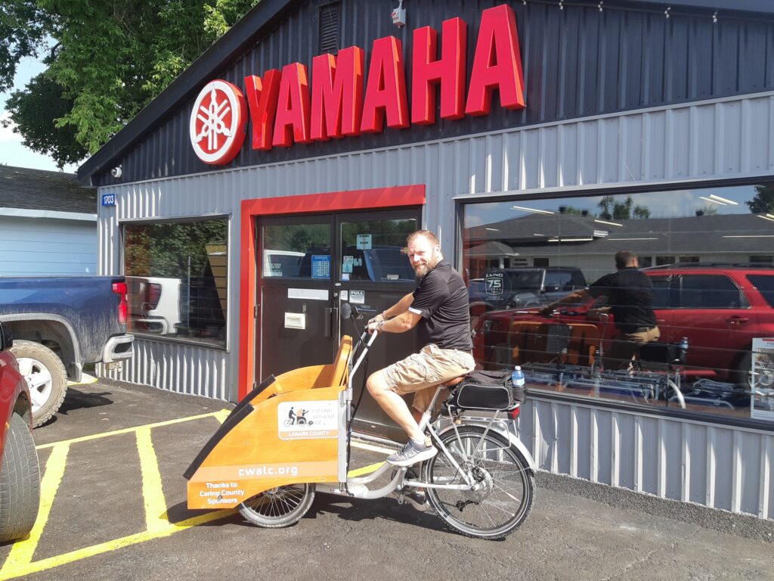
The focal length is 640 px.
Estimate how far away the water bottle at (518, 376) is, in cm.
411.3
